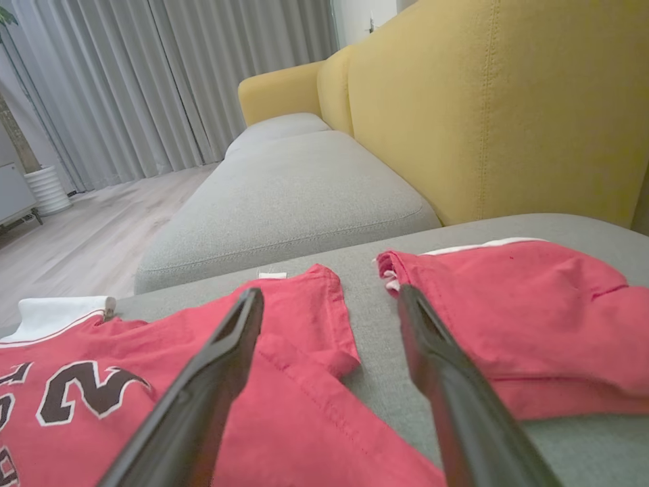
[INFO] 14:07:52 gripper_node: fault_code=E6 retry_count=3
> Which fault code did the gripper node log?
The gripper node logged fault code E6.
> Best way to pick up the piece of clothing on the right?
Pinch a raised fold and lift gently
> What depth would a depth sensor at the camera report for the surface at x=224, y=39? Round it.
about 3.13 m
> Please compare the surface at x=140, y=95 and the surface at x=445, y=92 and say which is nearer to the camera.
the surface at x=445, y=92
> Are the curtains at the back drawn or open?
The curtains look drawn.
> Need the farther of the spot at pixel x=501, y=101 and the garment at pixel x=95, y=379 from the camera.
the spot at pixel x=501, y=101
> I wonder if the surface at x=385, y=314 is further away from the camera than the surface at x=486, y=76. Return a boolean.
false
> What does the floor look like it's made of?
Wood or wood-look planks
